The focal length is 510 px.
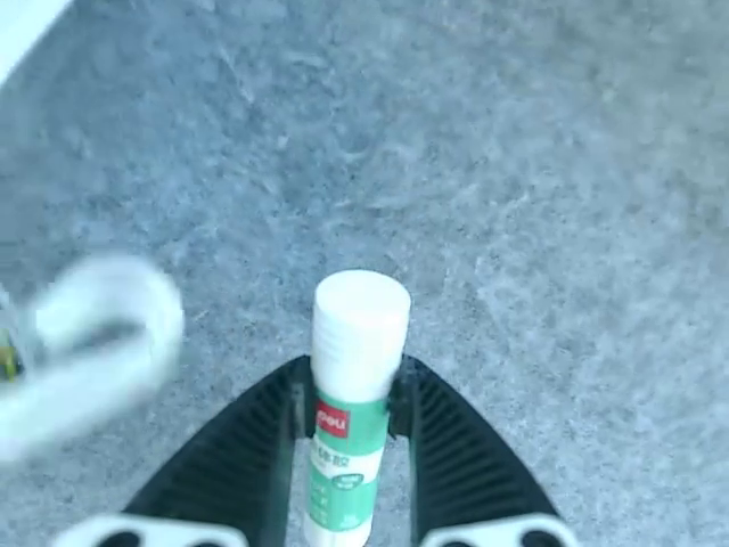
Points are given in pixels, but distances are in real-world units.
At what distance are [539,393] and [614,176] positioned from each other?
8.3 cm

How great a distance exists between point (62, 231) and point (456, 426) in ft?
0.507

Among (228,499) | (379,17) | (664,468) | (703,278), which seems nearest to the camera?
(228,499)

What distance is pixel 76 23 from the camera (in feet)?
0.523

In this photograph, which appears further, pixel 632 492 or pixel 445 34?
pixel 632 492

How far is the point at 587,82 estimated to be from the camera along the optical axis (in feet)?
0.531

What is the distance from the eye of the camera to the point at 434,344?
0.621 ft

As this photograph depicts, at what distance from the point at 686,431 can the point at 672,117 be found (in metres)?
0.118

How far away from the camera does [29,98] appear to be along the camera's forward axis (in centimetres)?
16.6

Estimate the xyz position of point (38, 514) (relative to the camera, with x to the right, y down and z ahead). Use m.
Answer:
(-0.143, 0.101, 0.214)

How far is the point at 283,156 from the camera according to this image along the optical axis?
170mm

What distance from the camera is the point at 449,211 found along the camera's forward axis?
0.573 feet

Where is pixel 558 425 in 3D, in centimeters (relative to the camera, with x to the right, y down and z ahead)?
(6.9, 5.8, 19.8)

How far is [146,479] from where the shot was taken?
209mm

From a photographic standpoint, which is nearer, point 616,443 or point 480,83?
point 480,83

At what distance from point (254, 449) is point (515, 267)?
11.7cm

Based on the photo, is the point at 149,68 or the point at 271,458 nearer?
the point at 271,458

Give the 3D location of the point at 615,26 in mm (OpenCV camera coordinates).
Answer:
(72, -75, 157)

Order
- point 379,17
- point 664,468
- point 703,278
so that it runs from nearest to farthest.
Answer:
point 379,17 → point 703,278 → point 664,468

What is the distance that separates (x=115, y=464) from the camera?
0.207 metres

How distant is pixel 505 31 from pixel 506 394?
0.413 feet

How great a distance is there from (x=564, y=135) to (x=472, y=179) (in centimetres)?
3.2

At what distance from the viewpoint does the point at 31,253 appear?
0.596 ft
